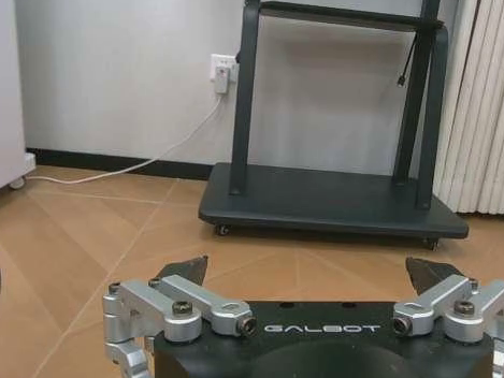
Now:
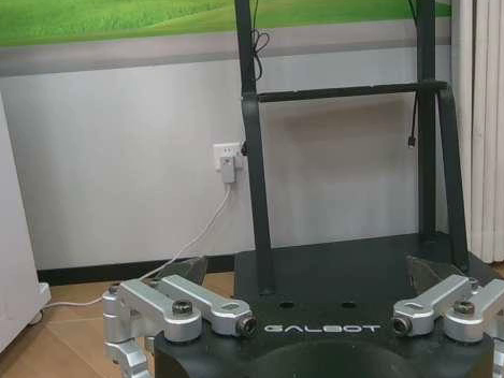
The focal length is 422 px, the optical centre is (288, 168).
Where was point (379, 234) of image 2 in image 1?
[355, 171]
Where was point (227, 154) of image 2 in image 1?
[223, 65]
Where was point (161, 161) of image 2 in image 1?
[158, 62]
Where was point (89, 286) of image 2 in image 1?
[73, 170]
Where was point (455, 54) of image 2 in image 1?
[460, 2]
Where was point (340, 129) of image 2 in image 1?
[335, 60]
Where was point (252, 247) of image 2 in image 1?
[228, 159]
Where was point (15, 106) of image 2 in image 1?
out of view
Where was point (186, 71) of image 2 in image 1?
out of view
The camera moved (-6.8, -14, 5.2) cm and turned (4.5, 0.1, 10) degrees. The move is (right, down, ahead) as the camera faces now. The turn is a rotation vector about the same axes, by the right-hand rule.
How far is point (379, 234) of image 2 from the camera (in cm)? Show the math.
Same point in image 1: (355, 171)
Lens distortion: small
With the camera's turn undone = (355, 171) rotated by (-4.5, -0.1, -10) degrees = (357, 192)
Disparity in y = 192 - 234 = -42 px
Pixels from centre = 192 - 168 = 24 px
Depth = (focal length * move down - pixels from centre * move ahead) / disparity = (422 * (-14) - 24 * 5.2) / (-42) = (-5908 - 124.8) / (-42) = -6032.8 / (-42) = 143.6 cm
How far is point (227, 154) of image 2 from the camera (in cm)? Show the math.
Same point in image 1: (223, 65)
Lens distortion: small
With the camera's turn undone = (223, 65) rotated by (-4.5, -0.1, -10) degrees = (209, 112)
Disparity in y = 112 - 154 = -42 px
Pixels from centre = 112 - 168 = -56 px
Depth = (focal length * move down - pixels from centre * move ahead) / disparity = (422 * (-14) - (-56) * 5.2) / (-42) = (-5908 - (-291.2)) / (-42) = -5616.8 / (-42) = 133.7 cm
